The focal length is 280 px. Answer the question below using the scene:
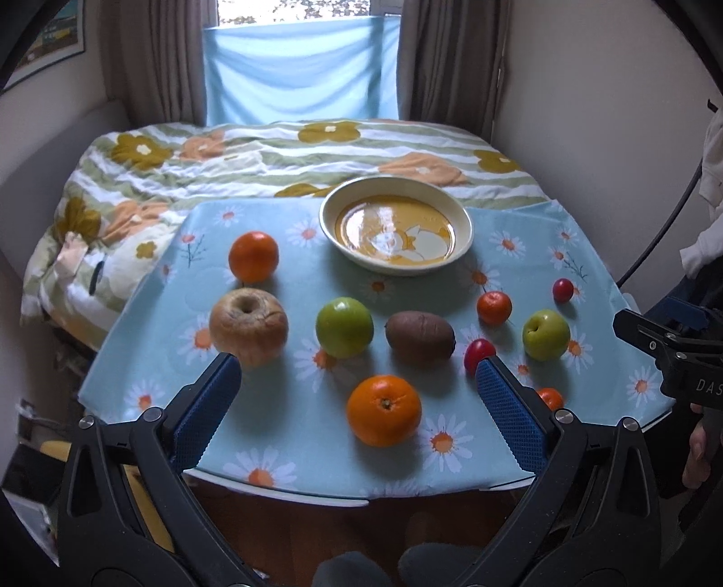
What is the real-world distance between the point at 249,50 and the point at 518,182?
4.915 ft

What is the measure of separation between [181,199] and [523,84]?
154.9 centimetres

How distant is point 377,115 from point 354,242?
144.4 cm

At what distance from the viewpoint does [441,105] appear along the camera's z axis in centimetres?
129.2

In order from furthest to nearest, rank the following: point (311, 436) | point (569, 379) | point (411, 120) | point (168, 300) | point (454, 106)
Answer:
point (411, 120) > point (454, 106) > point (168, 300) > point (569, 379) > point (311, 436)

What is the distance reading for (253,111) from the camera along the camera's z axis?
1335 millimetres

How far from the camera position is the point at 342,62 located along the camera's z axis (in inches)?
47.48

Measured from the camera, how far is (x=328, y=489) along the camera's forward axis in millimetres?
168

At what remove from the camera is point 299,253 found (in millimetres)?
346

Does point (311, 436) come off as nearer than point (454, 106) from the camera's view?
Yes

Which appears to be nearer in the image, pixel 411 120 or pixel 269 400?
pixel 269 400

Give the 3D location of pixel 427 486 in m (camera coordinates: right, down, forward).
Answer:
(0.054, 0.167, 0.170)

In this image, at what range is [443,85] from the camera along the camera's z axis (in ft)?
3.942

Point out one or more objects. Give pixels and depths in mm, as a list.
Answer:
- daisy tablecloth [294, 434]: 202 mm
- flowered duvet [271, 154]: 931 mm
- mandarin [494, 308]: 261 mm
- empty cream bowl [466, 226]: 349 mm
- wrinkled apple [249, 325]: 203 mm
- small green apple [546, 334]: 222 mm

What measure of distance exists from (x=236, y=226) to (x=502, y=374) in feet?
1.285

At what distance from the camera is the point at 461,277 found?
1.067 feet

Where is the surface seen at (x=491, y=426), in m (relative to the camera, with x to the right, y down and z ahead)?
(0.119, 0.137, 0.204)

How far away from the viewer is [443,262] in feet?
0.948
